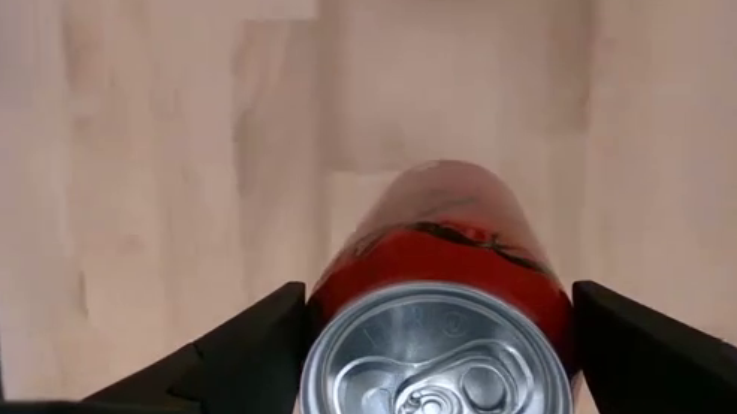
The spot at pixel (11, 42) is at a depth of 10.8 inches.
From the lens, the spot at pixel (69, 15) is about 10.6 inches away.
The depth of the spot at pixel (663, 79) is 9.2 inches.
